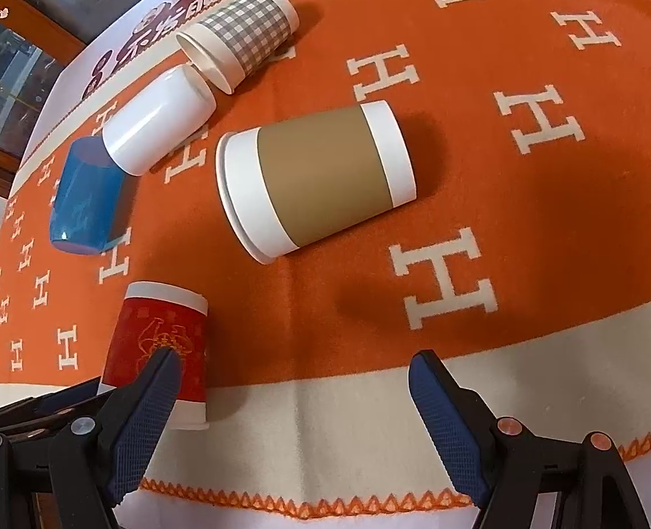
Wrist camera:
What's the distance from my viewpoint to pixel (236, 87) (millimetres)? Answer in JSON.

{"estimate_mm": 279}

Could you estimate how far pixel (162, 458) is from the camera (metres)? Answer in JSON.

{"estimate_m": 0.209}

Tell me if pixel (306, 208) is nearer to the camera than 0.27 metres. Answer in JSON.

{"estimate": true}

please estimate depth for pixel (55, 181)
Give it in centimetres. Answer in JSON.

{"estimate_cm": 40.1}

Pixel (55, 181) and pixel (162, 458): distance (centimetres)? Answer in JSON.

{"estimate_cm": 43.6}

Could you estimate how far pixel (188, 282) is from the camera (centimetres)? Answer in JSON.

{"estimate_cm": 23.9}

